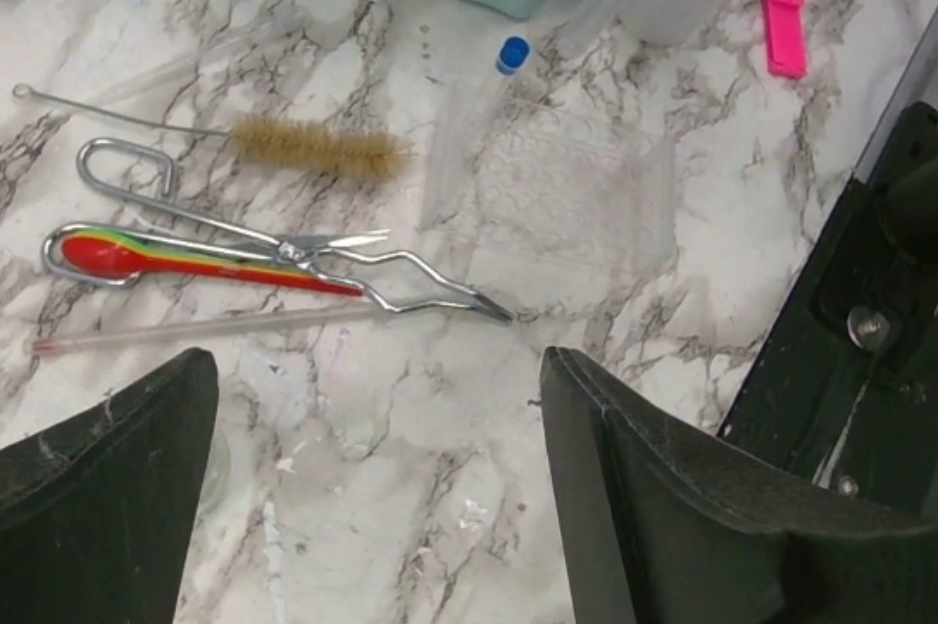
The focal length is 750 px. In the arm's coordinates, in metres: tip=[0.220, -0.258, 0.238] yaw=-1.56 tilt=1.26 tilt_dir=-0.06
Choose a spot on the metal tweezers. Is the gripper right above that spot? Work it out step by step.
Metal tweezers: at (297, 252)
Where the gripper would land: (297, 483)
Gap right in the picture: about -0.007 m
Gap up in the picture: about 0.111 m
Picture right, in the arm's axes = (cos(yaw), sin(yaw)) = (cos(-1.56), sin(-1.56)) = (0.011, -1.000)
Picture up, in the arm's axes = (-sin(yaw), cos(yaw)) = (1.000, 0.011)
Move = gap right * picture right + gap up * picture up = -0.007 * (0.011, -1.000) + 0.111 * (1.000, 0.011) = (0.111, 0.008) m
Goal = tip + move = (0.220, -0.258) + (0.111, 0.008) = (0.331, -0.250) m
Distance to move = sqrt(0.111^2 + 0.008^2) = 0.111 m
Lined up (within 0.02 m)? 0.111 >= 0.02, so no
